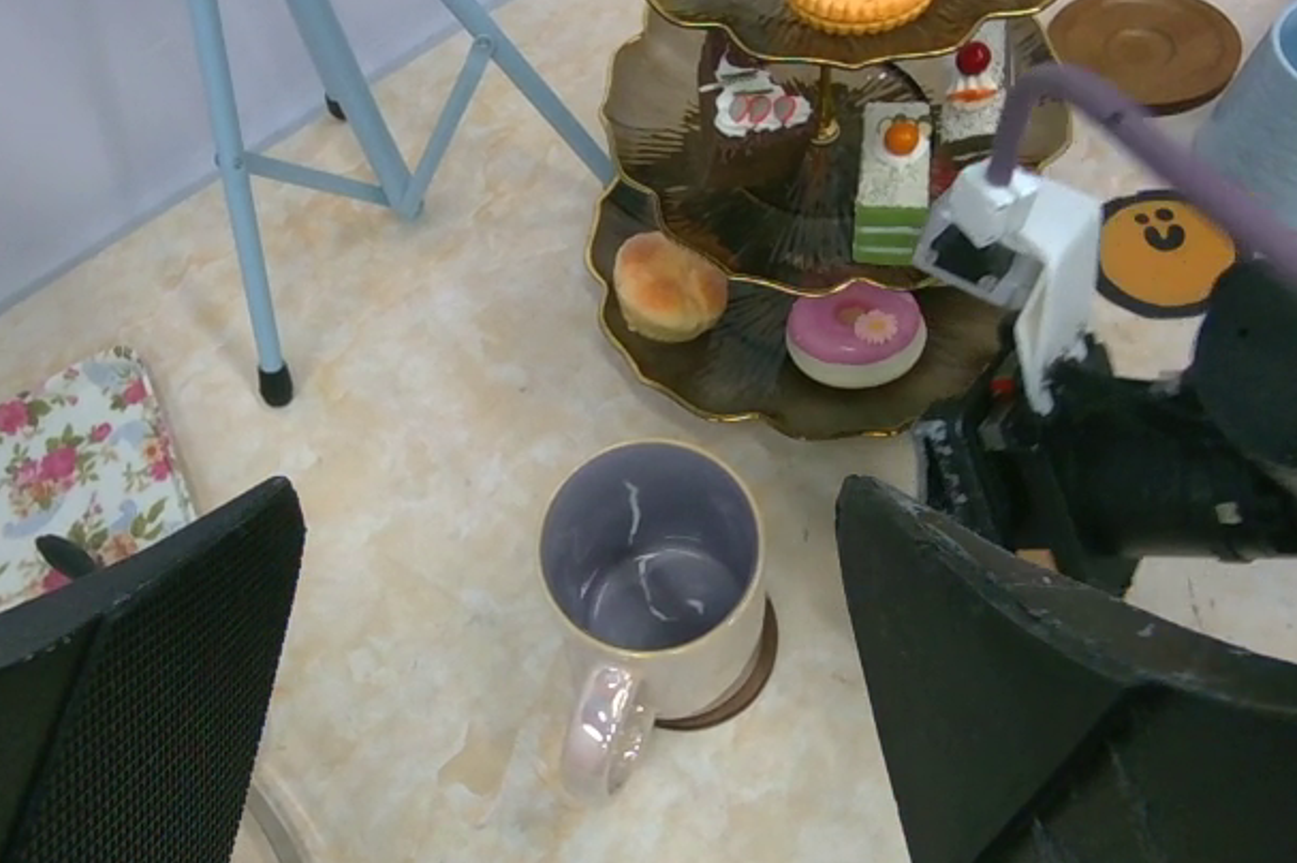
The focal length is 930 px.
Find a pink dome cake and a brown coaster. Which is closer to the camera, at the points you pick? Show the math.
Pink dome cake: pixel (851, 327), depth ~ 45.9 cm
Brown coaster: pixel (1142, 33), depth ~ 58.1 cm
Depths: 45.9 < 58.1
Answer: pink dome cake
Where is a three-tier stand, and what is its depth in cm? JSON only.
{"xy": [770, 229], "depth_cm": 40.0}
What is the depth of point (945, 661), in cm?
10.8
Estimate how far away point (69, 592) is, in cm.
9.7
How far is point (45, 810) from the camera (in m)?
0.076
